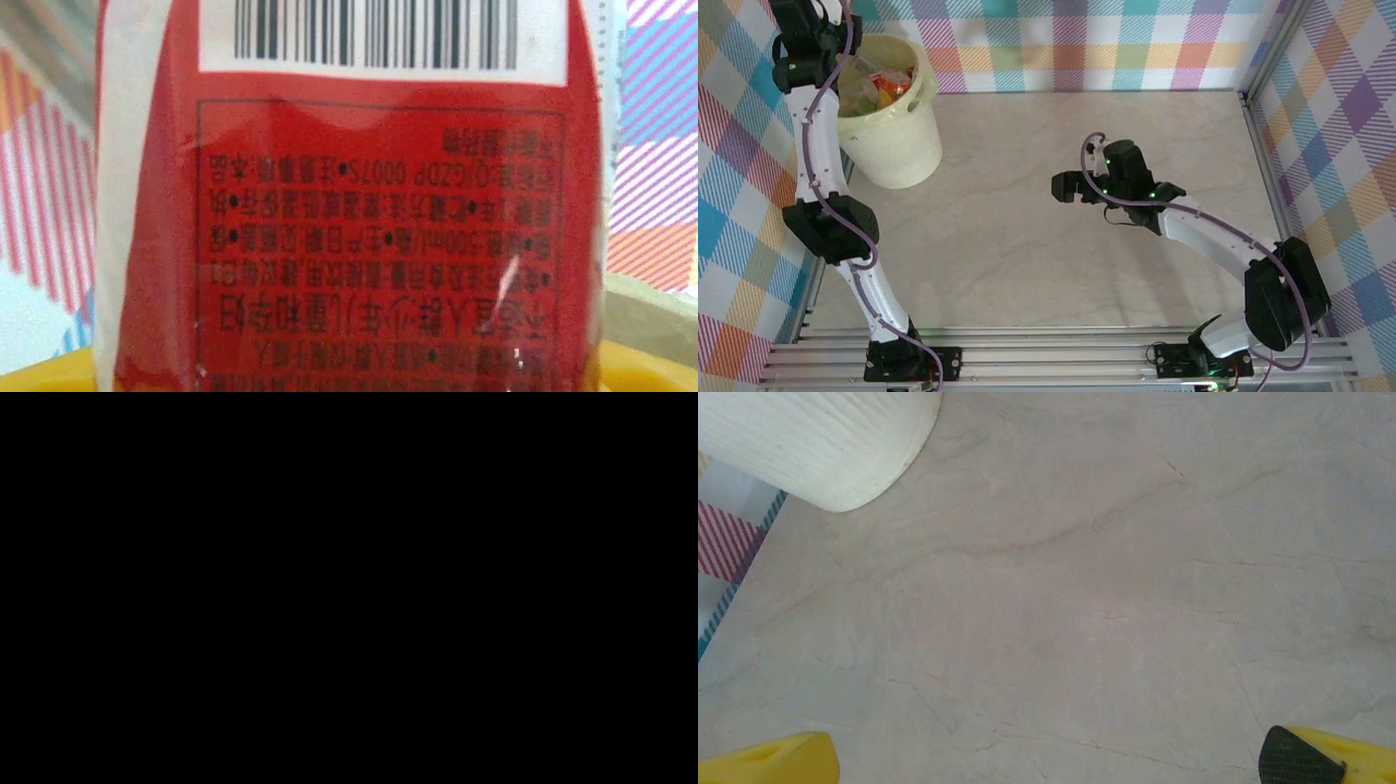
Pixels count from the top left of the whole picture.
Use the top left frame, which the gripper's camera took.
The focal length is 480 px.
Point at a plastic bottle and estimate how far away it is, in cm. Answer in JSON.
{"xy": [356, 191], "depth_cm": 5.4}
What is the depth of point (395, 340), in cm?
5.4
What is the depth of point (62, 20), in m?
0.25
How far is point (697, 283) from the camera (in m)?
0.39
